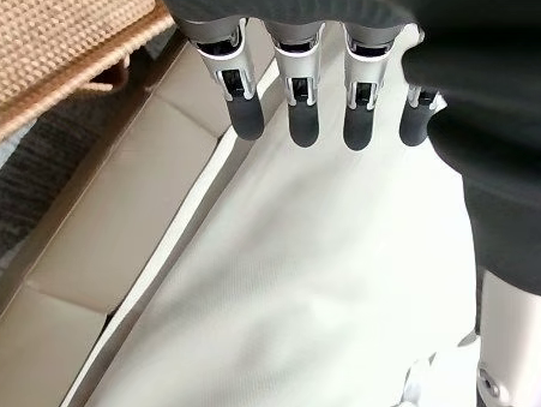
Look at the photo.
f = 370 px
Work out whether pixel (157, 137) or pixel (192, 371) is the more distant one. pixel (157, 137)
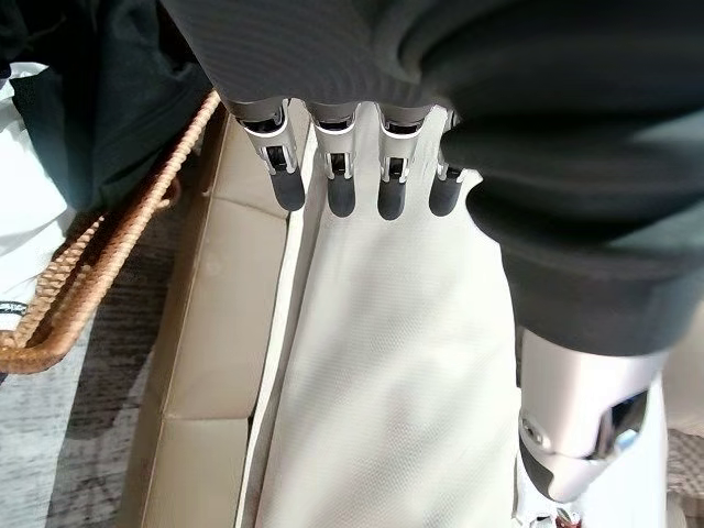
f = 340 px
Work out whether pixel (221, 64) or pixel (262, 234) is the more distant one. pixel (262, 234)
